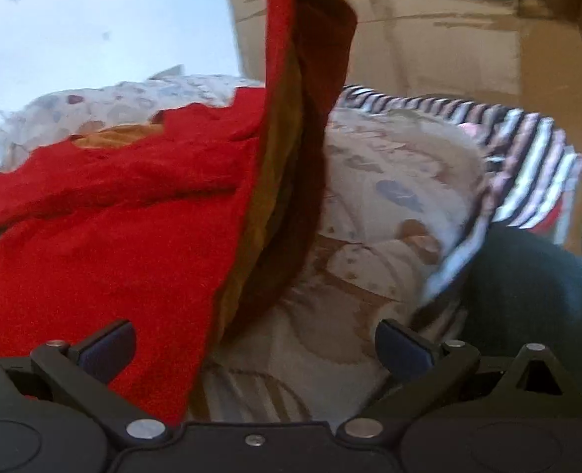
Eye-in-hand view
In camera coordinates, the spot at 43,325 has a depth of 17.5 centimetres.
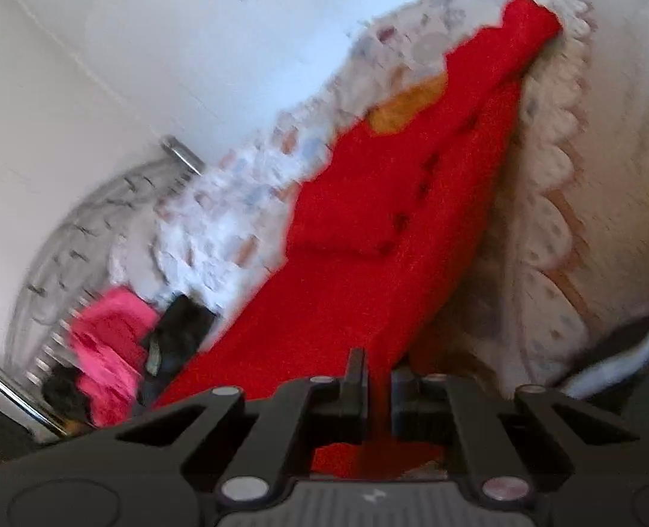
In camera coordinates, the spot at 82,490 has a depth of 5.2 centimetres.
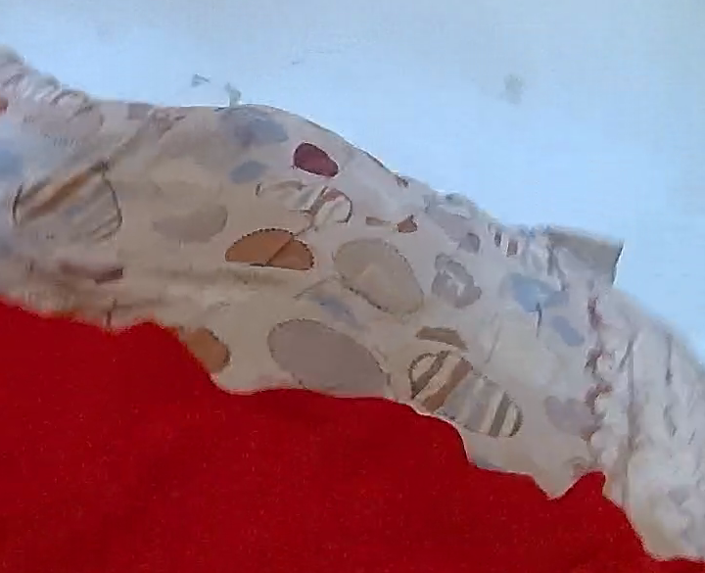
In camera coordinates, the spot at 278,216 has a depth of 55.6 centimetres.
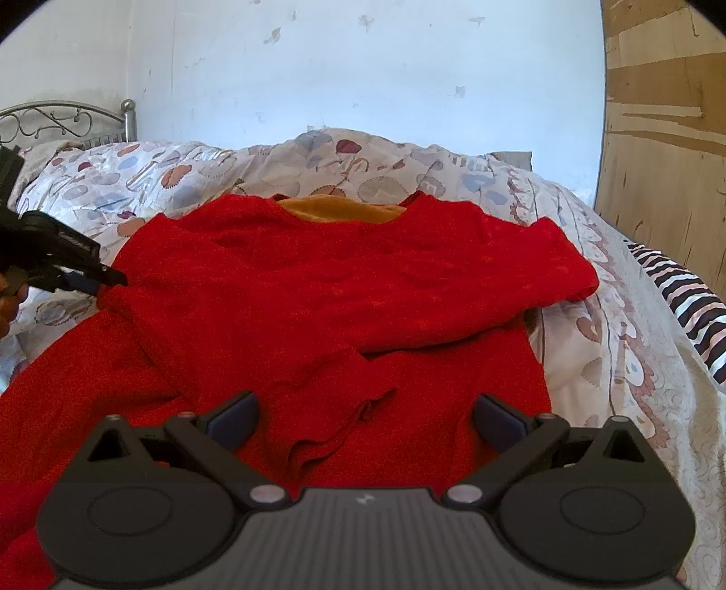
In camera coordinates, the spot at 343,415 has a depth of 13.9 centimetres.
